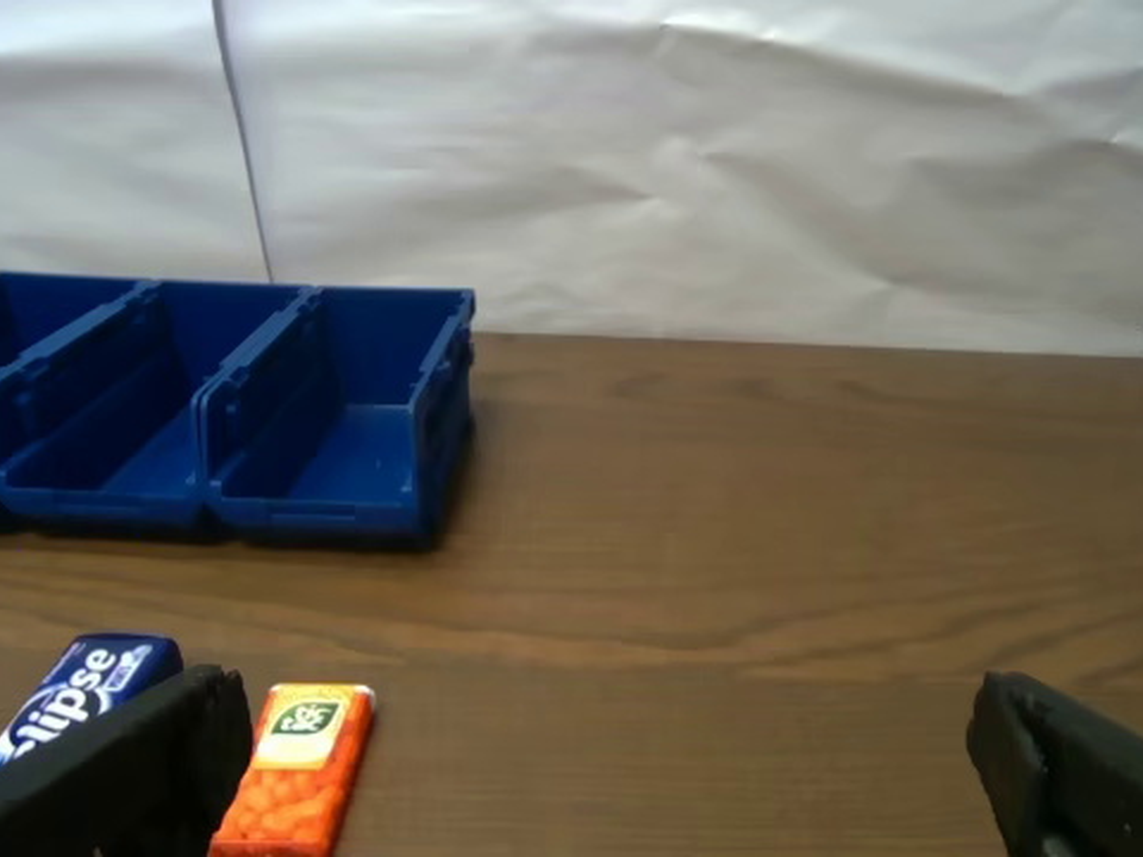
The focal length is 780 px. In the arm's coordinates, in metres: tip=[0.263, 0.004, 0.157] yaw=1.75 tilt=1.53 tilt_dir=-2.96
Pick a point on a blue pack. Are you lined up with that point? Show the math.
Blue pack: pixel (110, 665)
Where the gripper would land, going straight down: below the picture
Error right in the picture ≈ -0.183 m
Error up in the picture ≈ 0.126 m
Picture right, in the arm's axes = (cos(yaw), sin(yaw)) = (cos(1.75), sin(1.75)) = (-0.178, 0.984)
Picture up, in the arm's axes = (-sin(yaw), cos(yaw)) = (-0.984, -0.178)
Move = error right × picture right + error up × picture up = -0.183 × (-0.178, 0.984) + 0.126 × (-0.984, -0.178) = (-0.091, -0.202) m
Goal = tip + move = (0.263, 0.004) + (-0.091, -0.202) = (0.172, -0.198) m
Length of the move = √((-0.091)² + (-0.202)²) = 0.222 m
Lined up (within 0.02 m)? 0.222 ≥ 0.02, so no
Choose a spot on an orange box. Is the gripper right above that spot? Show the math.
Orange box: pixel (284, 812)
Where the gripper would land, going straight down: below the picture
Error right in the picture ≈ -0.103 m
Error up in the picture ≈ 0.078 m
Picture right, in the arm's axes = (cos(yaw), sin(yaw)) = (cos(1.75), sin(1.75)) = (-0.178, 0.984)
Picture up, in the arm's axes = (-sin(yaw), cos(yaw)) = (-0.984, -0.178)
Move = error right × picture right + error up × picture up = -0.103 × (-0.178, 0.984) + 0.078 × (-0.984, -0.178) = (-0.058, -0.115) m
Goal = tip + move = (0.263, 0.004) + (-0.058, -0.115) = (0.205, -0.111) m
Length of the move = √((-0.058)² + (-0.115)²) = 0.129 m
Lined up (within 0.02 m)? 0.129 ≥ 0.02, so no
